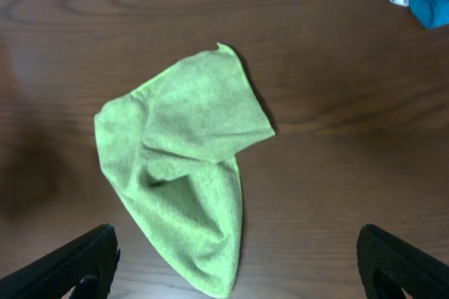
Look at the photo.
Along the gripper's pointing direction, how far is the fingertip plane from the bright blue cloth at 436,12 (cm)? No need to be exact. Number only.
29
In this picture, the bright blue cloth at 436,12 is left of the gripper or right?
right
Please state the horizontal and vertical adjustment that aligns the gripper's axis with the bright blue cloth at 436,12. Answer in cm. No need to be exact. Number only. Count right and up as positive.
[24, 9]
